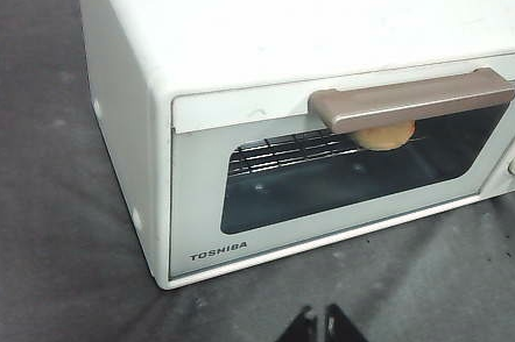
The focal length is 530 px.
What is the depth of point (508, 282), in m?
0.479
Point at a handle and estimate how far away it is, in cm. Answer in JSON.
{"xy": [353, 109], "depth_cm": 28.2}
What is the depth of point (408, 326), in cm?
42.3
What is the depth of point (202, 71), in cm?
25.2
